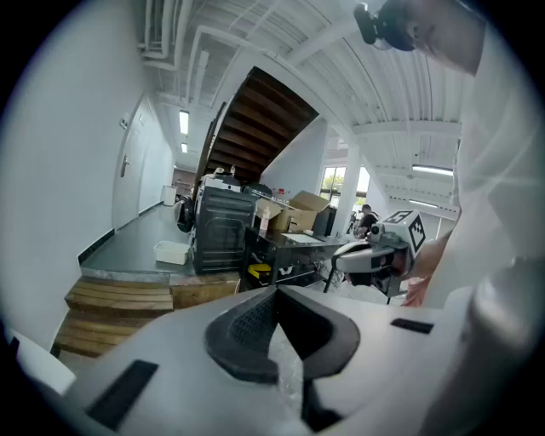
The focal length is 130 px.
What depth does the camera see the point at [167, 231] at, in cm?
193.0 centimetres
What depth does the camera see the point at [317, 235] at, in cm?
153.9 centimetres
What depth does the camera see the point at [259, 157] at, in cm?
268.4 centimetres
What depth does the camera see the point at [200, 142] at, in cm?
402.4 centimetres
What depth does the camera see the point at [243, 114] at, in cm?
166.7 centimetres
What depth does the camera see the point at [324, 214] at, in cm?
228.5 centimetres
